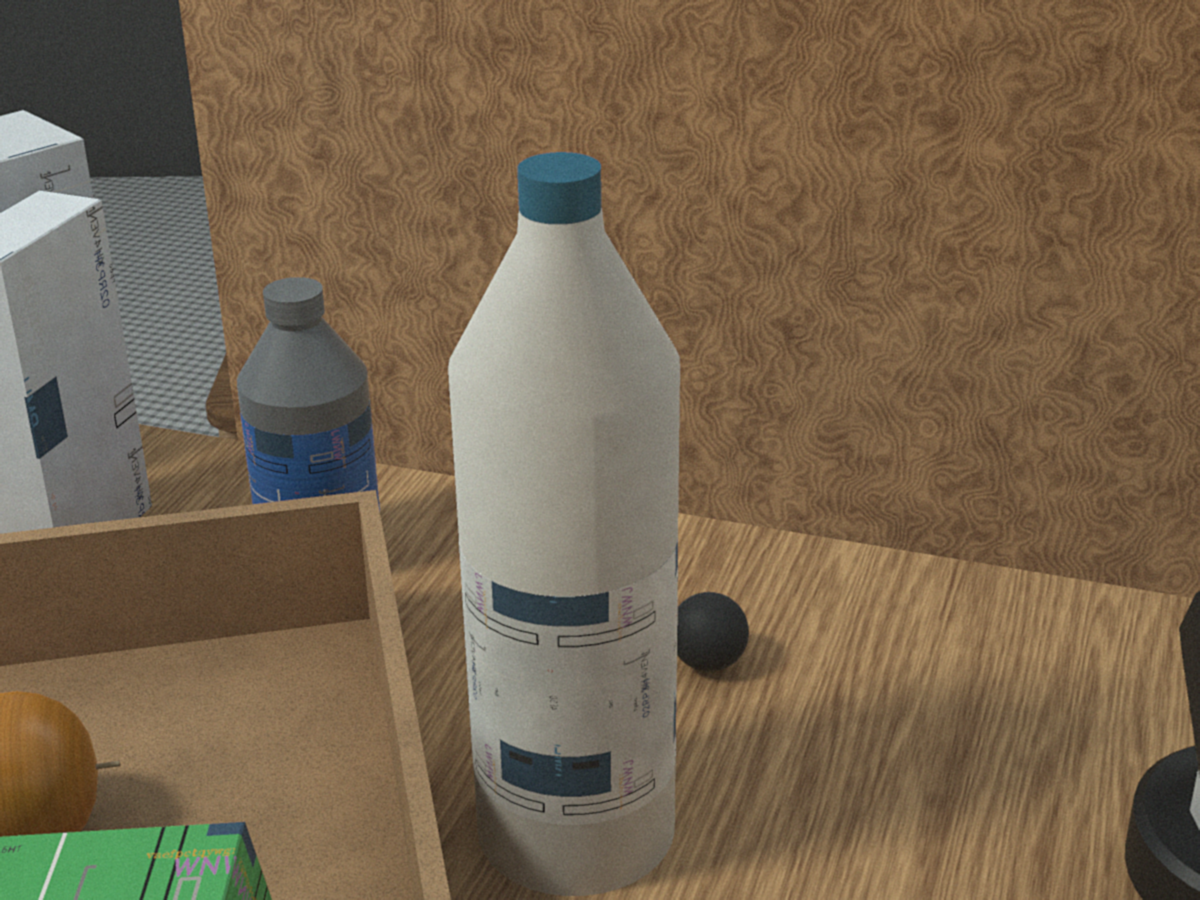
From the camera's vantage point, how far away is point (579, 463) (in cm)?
64.1

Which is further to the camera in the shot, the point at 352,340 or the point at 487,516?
the point at 352,340

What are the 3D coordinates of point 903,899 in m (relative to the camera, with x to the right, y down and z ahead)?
(0.128, 0.190, 0.744)

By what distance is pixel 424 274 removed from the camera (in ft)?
4.238

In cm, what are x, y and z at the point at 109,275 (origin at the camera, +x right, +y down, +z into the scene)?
(-26.3, -9.4, 94.5)

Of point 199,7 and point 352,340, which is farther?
point 352,340

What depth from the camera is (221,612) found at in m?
0.898

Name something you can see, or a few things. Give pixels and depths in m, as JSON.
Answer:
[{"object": "box", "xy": [64, 372], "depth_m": 0.922}]

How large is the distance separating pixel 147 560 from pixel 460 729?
0.179 metres

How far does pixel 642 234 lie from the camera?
1.218 meters

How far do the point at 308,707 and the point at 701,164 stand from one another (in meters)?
0.499

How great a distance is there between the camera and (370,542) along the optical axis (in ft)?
2.790

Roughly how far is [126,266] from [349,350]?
274.4cm

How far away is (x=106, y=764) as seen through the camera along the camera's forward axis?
0.763m

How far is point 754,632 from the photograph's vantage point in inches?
35.80

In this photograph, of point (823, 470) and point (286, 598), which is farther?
point (823, 470)

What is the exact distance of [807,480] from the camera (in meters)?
1.272

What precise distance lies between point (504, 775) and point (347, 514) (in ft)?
0.680
